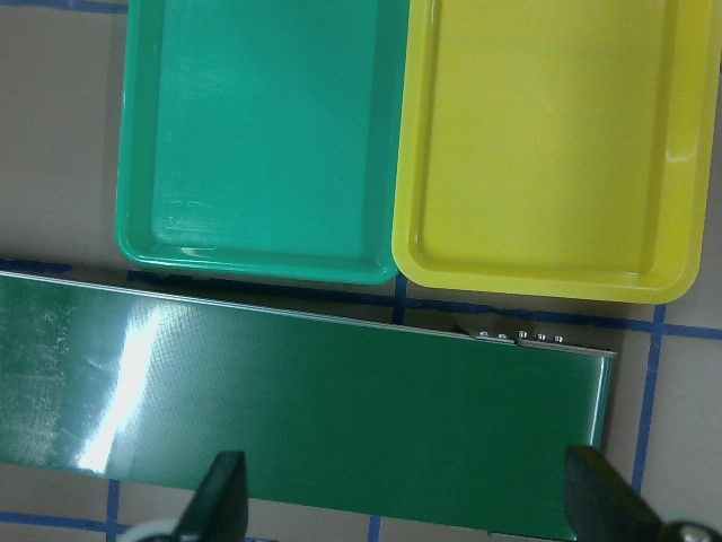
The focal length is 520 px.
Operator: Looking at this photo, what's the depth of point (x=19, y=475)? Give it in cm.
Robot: Maybe 48.8 cm.
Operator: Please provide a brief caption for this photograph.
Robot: Two empty trays beside a green panel
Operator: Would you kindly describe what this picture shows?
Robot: The picture shows an empty green tray and an empty yellow tray side by side on a greyish surface marked with blue lines, with a long dark green panel below them and dark gripper fingers at the bottom edge.
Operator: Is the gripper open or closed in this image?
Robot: The gripper is open.
